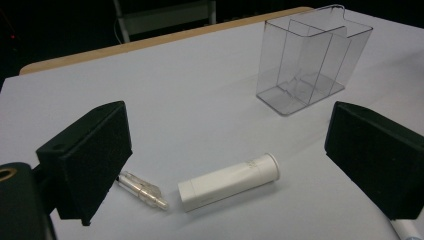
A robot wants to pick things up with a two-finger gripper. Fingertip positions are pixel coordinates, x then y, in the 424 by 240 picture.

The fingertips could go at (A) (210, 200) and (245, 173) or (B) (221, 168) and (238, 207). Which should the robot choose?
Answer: B

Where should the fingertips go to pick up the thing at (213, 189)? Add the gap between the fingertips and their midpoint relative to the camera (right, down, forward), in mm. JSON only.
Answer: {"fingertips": [[211, 226], [247, 153]], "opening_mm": 83, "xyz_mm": [18, 59, 198]}

